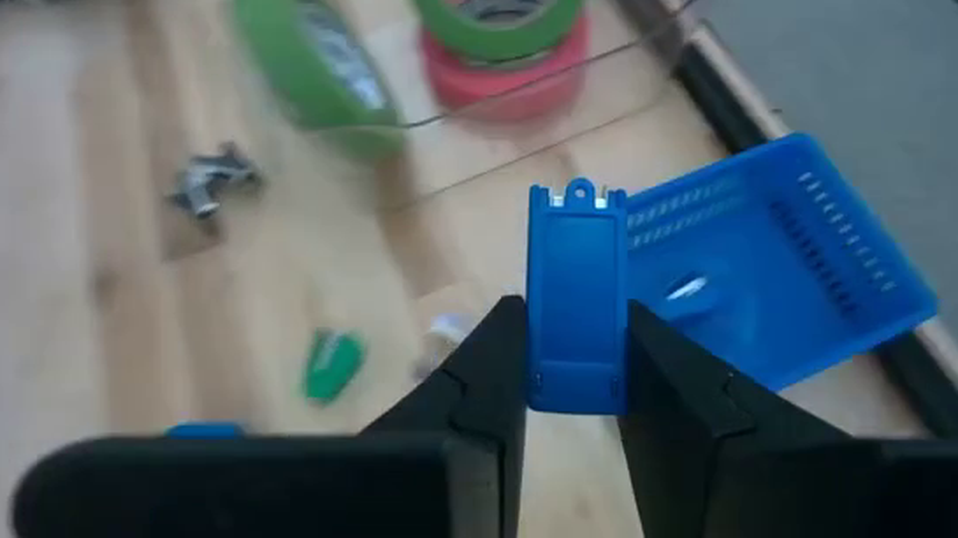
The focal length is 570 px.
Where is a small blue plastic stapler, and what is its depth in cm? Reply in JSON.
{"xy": [577, 301], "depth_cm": 9.6}
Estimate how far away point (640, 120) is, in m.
0.386
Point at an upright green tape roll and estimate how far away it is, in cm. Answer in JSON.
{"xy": [313, 46], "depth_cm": 28.2}
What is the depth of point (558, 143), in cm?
38.1
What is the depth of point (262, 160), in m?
0.382
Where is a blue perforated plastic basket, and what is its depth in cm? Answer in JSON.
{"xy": [797, 259], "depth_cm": 33.4}
